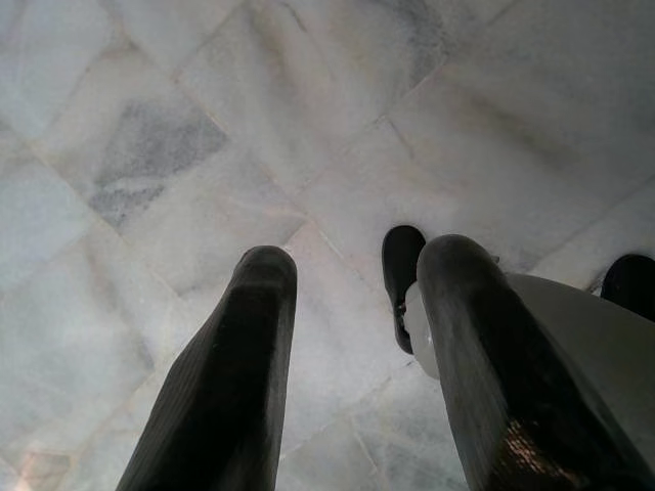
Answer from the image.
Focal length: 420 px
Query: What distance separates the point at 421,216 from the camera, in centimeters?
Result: 63 cm
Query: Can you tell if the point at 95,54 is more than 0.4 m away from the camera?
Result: yes
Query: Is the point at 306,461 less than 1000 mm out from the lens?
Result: yes
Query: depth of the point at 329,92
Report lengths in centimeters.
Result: 63 cm
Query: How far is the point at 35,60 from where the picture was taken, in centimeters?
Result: 68 cm
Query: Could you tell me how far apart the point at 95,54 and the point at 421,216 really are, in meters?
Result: 0.58 m
